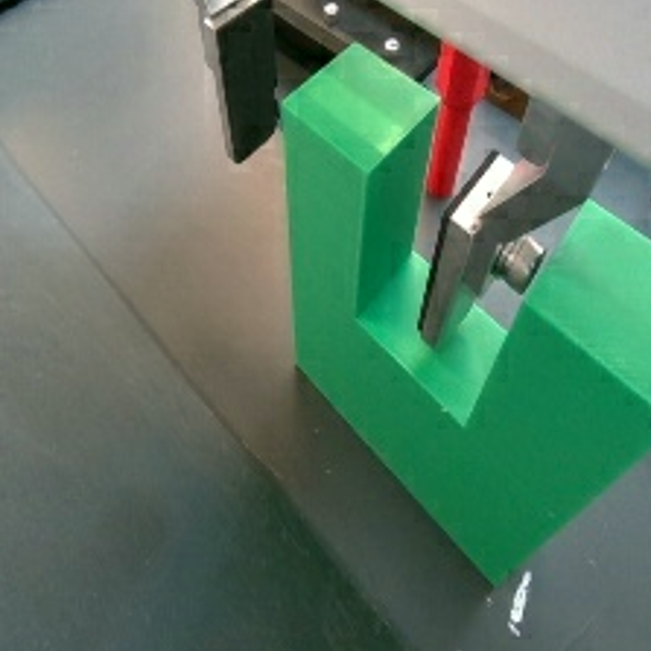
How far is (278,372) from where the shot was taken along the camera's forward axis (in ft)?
0.66

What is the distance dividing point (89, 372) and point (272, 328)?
80 millimetres

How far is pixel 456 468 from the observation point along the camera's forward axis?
0.467 ft

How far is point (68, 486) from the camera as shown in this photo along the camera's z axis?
0.395 ft

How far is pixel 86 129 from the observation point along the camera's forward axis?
27.0 centimetres

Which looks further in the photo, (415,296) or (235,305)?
(235,305)

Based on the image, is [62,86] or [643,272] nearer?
[643,272]

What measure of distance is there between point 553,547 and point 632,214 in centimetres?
14.9

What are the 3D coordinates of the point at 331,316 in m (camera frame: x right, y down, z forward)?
(0.002, -0.002, 0.154)

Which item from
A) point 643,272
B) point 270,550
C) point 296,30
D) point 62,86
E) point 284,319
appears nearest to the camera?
point 643,272

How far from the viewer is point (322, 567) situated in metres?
0.15

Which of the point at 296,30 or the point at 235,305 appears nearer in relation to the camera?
the point at 235,305

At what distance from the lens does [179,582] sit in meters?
0.12

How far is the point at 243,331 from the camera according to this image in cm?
20.9

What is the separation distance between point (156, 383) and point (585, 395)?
0.464ft

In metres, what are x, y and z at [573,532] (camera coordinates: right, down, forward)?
(0.092, 0.058, 0.172)

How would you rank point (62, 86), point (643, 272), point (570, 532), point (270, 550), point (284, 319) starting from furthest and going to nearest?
point (62, 86), point (284, 319), point (570, 532), point (270, 550), point (643, 272)

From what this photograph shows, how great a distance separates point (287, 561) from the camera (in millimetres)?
144

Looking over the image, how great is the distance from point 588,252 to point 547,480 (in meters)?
0.04

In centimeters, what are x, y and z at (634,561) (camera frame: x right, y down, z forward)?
(11.2, 6.4, 16.8)

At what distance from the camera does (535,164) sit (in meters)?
0.10

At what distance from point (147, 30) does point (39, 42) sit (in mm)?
76

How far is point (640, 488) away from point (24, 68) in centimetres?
38.9
